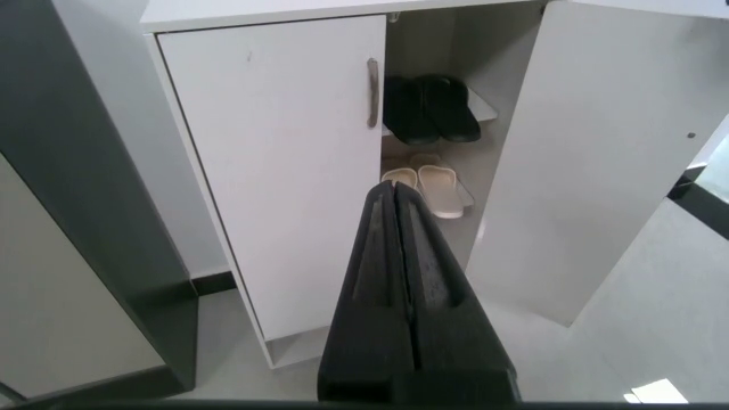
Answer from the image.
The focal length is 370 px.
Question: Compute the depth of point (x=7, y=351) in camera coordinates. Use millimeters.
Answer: 622 mm.

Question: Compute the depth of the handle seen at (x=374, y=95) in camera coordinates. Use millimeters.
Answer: 495 mm.

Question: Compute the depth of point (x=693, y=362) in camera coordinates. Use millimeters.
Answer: 940 mm.

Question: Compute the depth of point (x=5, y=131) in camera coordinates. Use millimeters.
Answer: 444 mm.

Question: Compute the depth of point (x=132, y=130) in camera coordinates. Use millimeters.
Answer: 707 mm.

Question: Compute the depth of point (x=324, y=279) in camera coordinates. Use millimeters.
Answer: 714 mm.

